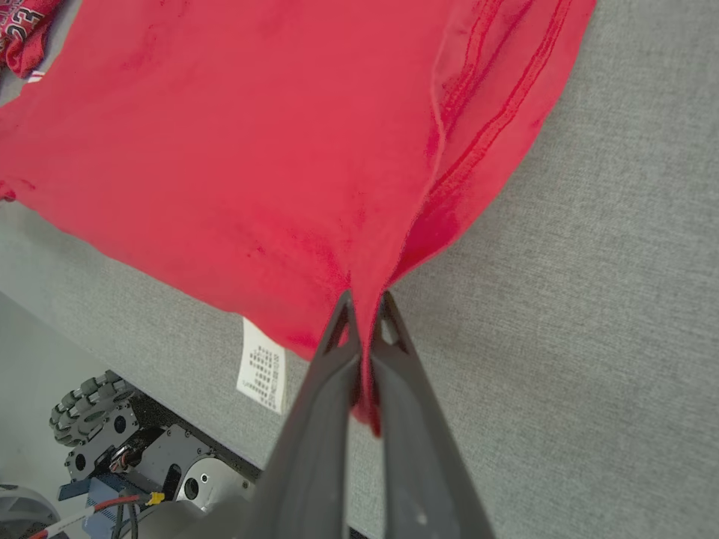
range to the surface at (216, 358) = 9.0 in
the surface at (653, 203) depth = 6.5 in
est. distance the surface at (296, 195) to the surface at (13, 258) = 12.2 in
